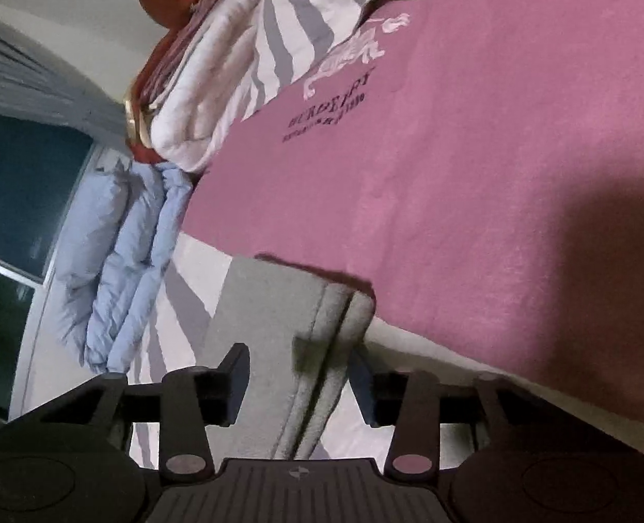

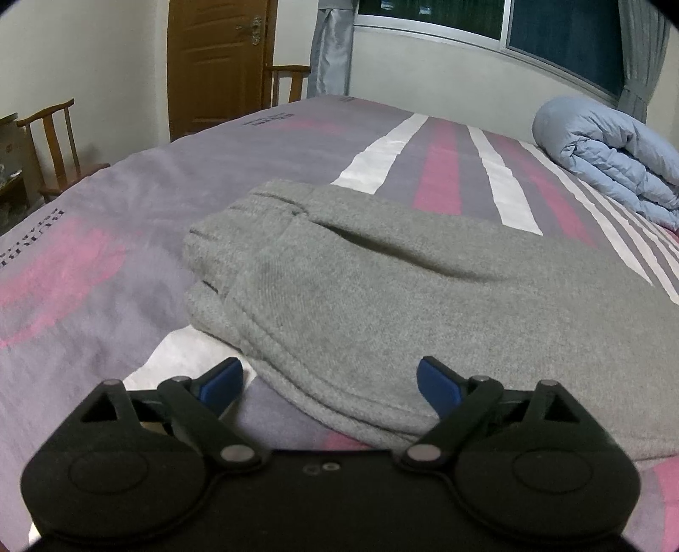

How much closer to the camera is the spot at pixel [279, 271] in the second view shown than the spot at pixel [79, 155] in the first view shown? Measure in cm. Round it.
140 centimeters
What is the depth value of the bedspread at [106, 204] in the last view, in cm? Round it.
approximately 27 centimeters
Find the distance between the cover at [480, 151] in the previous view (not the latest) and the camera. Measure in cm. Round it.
approximately 15 centimeters
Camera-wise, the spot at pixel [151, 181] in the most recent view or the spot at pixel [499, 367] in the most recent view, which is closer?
the spot at pixel [499, 367] in the most recent view
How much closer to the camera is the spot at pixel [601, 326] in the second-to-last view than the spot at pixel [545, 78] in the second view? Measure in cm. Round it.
103 centimeters
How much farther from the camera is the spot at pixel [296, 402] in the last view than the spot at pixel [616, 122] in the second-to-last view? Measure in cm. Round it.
4 centimeters
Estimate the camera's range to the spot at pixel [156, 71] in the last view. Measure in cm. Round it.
approximately 156 centimeters
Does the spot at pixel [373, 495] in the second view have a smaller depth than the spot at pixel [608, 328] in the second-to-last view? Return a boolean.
true
